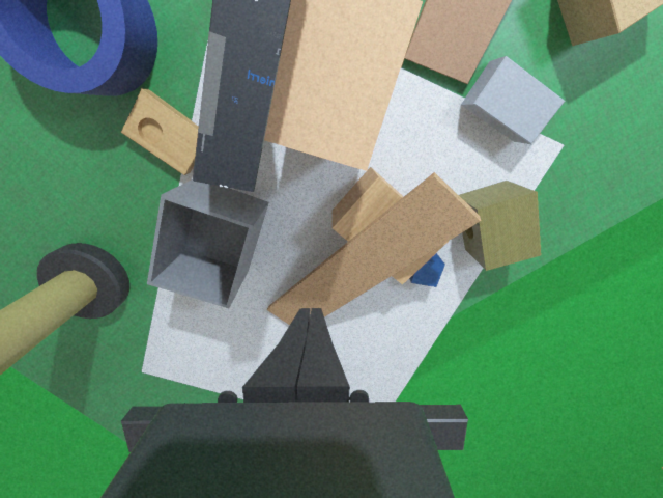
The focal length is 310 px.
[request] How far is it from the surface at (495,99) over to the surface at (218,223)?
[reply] 291 mm
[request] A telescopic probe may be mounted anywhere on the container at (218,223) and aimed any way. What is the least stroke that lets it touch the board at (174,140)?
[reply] 8 mm
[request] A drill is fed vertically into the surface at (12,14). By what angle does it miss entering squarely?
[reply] 90 degrees
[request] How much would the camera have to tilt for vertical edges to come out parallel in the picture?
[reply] 66 degrees
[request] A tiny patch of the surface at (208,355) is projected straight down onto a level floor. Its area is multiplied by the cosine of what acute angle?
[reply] 0 degrees
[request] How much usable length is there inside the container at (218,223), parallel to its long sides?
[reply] 82 mm
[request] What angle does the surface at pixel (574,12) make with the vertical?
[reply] 0 degrees
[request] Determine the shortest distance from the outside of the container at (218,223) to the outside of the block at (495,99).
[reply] 210 mm
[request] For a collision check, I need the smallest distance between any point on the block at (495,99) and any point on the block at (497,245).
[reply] 38 mm
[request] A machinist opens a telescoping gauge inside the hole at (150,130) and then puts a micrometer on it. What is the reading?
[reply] 23 mm
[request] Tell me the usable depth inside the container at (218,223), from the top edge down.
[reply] 73 mm
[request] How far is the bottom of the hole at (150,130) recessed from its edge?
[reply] 7 mm
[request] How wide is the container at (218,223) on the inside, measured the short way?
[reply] 70 mm
